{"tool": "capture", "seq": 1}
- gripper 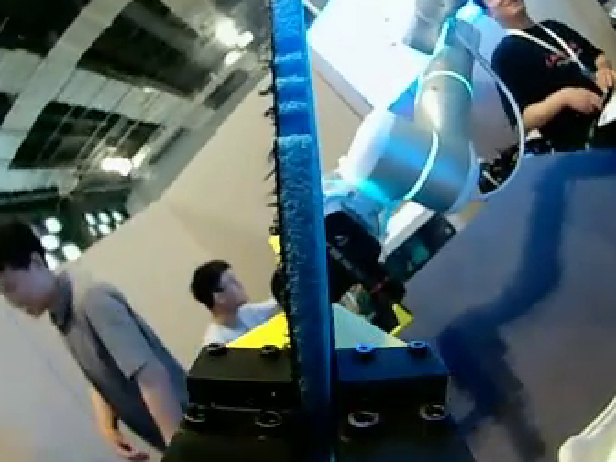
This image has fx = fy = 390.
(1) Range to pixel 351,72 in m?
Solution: 2.05
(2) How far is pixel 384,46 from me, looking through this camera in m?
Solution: 1.84
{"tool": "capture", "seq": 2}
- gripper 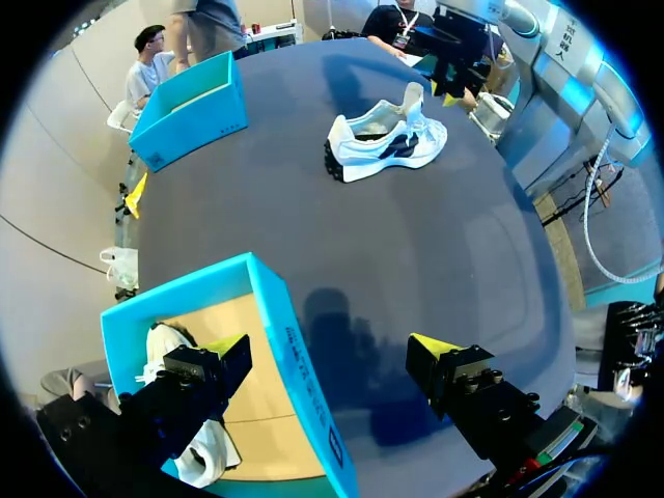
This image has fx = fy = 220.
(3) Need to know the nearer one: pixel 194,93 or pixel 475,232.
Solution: pixel 475,232
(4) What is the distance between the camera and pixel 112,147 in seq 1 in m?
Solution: 5.88
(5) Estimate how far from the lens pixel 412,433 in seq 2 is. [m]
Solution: 0.26
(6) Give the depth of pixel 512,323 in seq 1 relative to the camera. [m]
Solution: 0.55
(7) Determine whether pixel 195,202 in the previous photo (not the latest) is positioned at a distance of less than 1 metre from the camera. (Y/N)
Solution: N.
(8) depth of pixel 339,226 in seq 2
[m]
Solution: 0.37
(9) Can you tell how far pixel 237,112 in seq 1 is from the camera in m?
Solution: 2.48
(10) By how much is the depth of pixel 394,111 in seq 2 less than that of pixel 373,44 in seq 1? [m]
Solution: 1.53
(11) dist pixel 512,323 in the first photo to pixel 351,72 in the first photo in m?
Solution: 1.84
